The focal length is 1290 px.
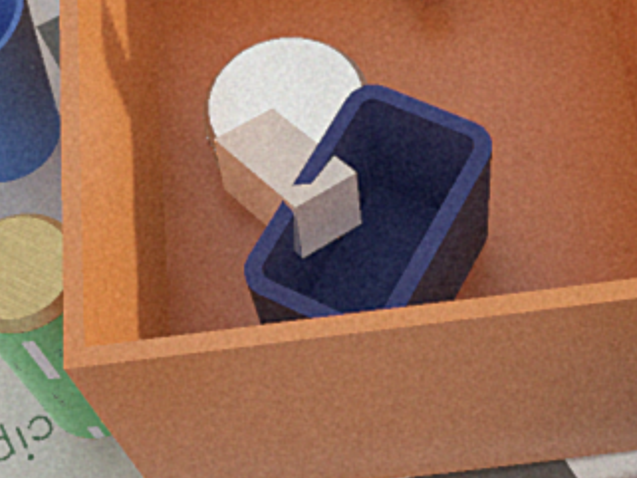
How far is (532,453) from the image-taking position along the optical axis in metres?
0.575

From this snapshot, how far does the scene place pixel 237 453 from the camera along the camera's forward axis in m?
0.538

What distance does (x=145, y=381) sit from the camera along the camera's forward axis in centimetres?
46.1

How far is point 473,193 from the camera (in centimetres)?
56.7

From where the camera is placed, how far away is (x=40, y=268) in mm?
505

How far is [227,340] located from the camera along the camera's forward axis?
0.444 meters

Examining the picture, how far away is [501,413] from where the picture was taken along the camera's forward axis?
1.722 ft

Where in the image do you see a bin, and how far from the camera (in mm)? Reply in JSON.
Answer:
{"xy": [395, 213], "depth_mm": 648}
